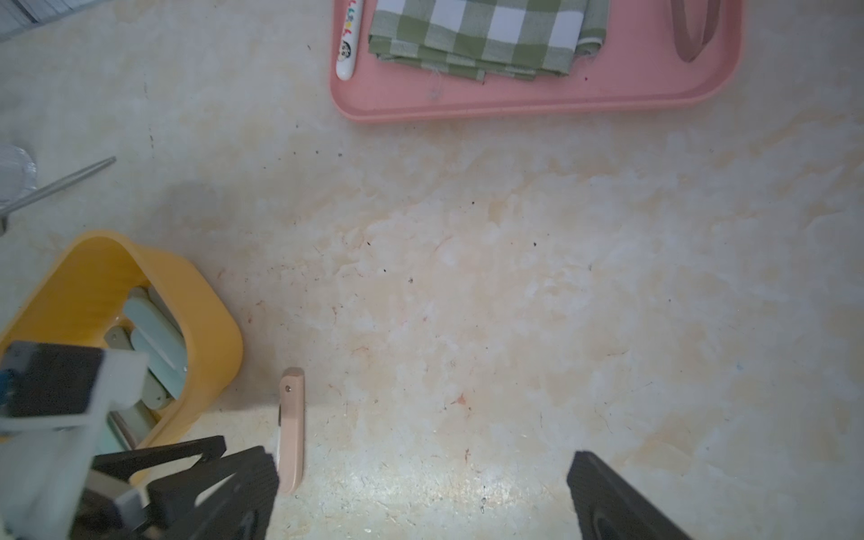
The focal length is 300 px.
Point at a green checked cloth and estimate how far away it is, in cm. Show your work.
Position in the image: (477, 32)
Edge pixels: (368, 40), (604, 40)
Size in pixels = 604 - 368 = 236 px
True size ≈ 18.7 cm
Depth = focal length · true size / size in pixels = 300 · 18.7 / 236 = 23.8 cm
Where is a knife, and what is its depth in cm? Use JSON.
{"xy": [292, 429], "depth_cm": 27.0}
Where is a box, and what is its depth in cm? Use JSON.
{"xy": [204, 299], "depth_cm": 26.8}
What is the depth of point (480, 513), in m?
0.25
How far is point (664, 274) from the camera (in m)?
0.23
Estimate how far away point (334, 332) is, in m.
0.27
